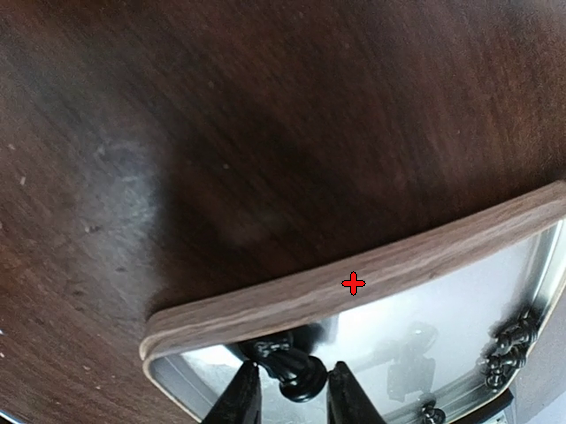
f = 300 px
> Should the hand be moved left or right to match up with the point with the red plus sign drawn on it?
right
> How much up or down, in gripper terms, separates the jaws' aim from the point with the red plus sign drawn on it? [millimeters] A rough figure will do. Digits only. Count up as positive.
42
